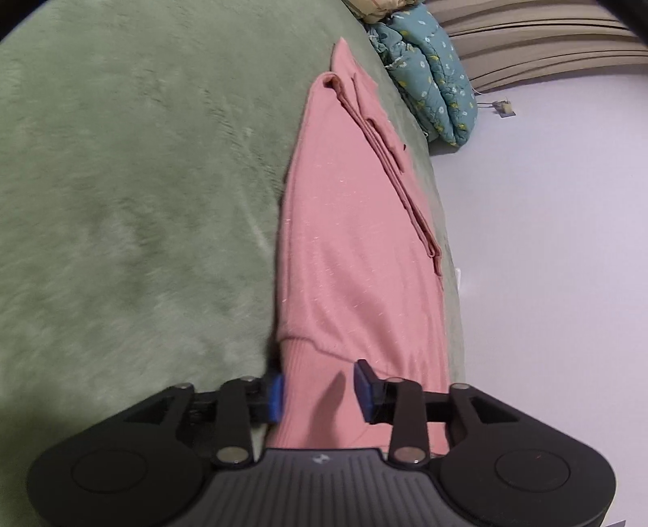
**Where in the image do you see a teal flowered quilt, and how far from the camera (in millimeters)? If something is missing from the image, reply "skip".**
(438, 85), 1004 millimeters

**Let me know the depth of the pink sweater. If something is missing from the image, reply "skip".**
About 226 millimeters

**Point to the green plush bed cover. If something is missing from the image, reply "skip".**
(134, 195)

